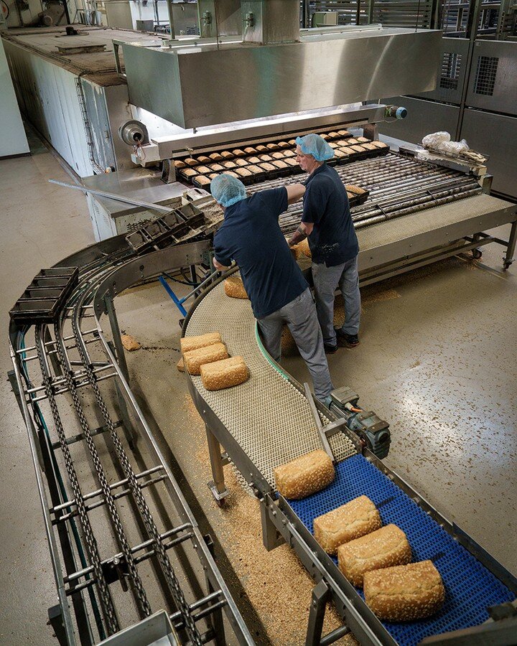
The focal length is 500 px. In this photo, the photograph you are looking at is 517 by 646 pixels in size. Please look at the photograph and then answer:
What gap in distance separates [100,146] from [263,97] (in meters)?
2.43

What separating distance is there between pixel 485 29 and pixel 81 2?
12008 mm

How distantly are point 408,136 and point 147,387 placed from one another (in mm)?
5777

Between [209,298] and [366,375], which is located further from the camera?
[366,375]

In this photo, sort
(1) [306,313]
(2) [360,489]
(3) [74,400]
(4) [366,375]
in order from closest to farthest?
(2) [360,489], (3) [74,400], (1) [306,313], (4) [366,375]

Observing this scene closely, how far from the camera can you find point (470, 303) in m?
4.54

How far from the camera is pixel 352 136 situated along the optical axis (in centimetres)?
532

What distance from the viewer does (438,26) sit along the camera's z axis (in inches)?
237

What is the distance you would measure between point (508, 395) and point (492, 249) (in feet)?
8.25

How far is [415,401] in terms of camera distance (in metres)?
3.49

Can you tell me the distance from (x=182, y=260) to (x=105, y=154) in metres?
2.29

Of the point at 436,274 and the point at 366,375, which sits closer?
the point at 366,375

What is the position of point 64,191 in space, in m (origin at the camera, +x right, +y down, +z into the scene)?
(-3.06, -2.08, 7.83)

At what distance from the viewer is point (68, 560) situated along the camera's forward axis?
5.87ft

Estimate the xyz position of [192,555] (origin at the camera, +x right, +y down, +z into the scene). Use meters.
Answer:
(-0.34, 1.22, 2.60)

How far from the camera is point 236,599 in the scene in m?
2.34

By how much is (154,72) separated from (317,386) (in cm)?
248

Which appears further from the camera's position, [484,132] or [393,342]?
[484,132]

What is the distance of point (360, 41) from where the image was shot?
361 centimetres

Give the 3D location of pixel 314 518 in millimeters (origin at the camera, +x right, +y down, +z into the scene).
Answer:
(196, 691, 1752)

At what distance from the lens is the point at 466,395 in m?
3.52

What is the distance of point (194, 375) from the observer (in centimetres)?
248

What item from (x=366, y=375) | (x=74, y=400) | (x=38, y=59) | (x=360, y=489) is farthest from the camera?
(x=38, y=59)
